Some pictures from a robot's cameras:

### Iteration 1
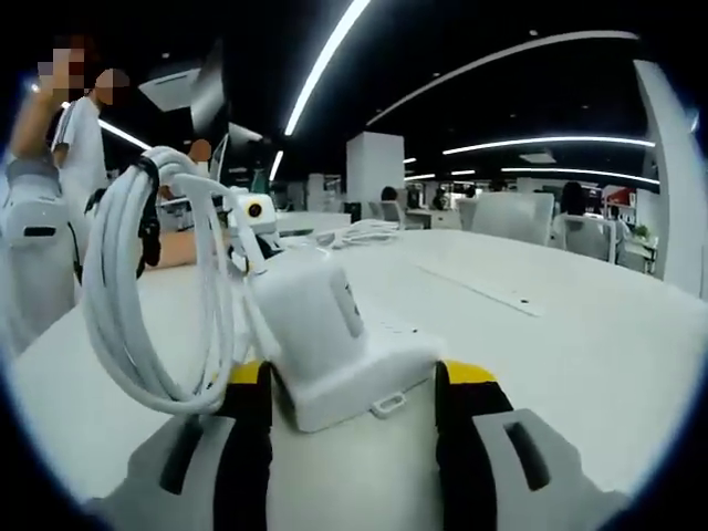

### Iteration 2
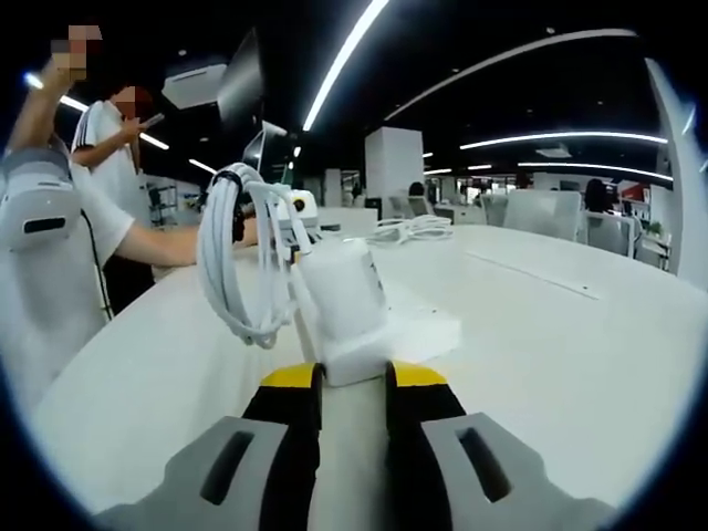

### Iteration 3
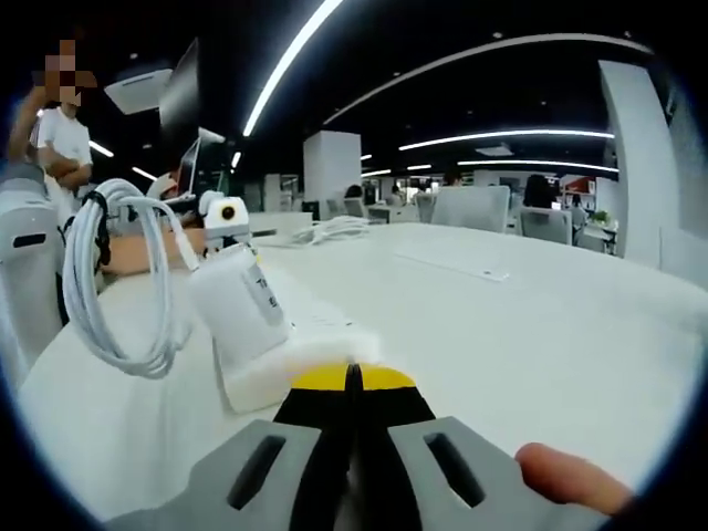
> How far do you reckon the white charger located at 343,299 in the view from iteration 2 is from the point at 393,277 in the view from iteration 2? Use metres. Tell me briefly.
It comes to 0.22 meters.
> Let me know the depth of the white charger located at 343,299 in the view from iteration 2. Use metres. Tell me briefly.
It's about 0.11 meters away.
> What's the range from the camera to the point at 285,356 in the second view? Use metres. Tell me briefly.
0.16 meters from the camera.
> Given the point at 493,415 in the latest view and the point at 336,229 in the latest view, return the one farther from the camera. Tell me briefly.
Farther: the point at 336,229 in the latest view
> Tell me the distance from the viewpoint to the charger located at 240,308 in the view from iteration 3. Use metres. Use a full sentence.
The camera is 0.10 meters from the charger located at 240,308 in the view from iteration 3.
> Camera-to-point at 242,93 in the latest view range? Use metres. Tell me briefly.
It's 2.69 meters away.
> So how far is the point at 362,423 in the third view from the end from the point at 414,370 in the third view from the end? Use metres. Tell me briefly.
Roughly 0.04 meters.
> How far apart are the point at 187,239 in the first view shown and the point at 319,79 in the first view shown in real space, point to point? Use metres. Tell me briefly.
~3.00 meters
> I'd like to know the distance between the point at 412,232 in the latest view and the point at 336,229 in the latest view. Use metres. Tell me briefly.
Straight line: 0.27 meters.
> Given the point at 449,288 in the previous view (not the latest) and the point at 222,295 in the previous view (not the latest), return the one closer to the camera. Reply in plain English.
The point at 222,295 in the previous view (not the latest), it seems.
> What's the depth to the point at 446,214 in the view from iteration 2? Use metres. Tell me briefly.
That's 3.12 meters.
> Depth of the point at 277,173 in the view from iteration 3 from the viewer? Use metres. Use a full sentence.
The camera is 5.34 meters from the point at 277,173 in the view from iteration 3.
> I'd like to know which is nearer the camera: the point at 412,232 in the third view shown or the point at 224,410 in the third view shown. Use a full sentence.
The closer one is the point at 224,410 in the third view shown.
